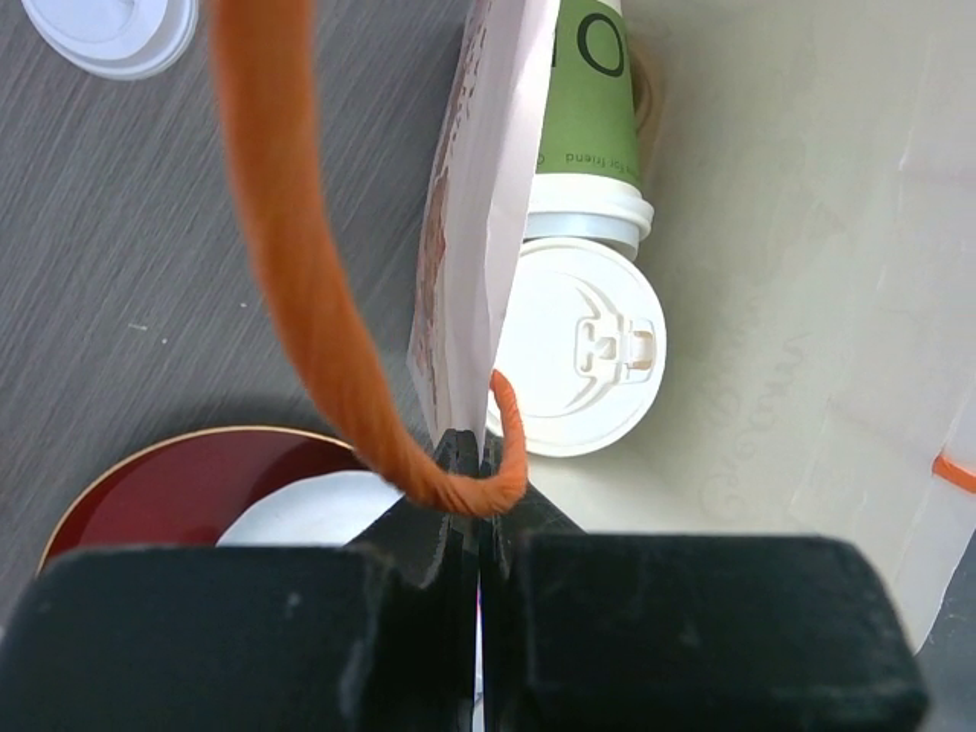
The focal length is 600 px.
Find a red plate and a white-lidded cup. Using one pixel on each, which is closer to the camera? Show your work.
Red plate: pixel (180, 491), depth ≈ 40.0 cm
White-lidded cup: pixel (581, 357), depth ≈ 24.1 cm
Comparison: 24.1 < 40.0
Answer: white-lidded cup
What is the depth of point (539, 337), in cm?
24.2
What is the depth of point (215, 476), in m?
0.399
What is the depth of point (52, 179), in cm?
34.7
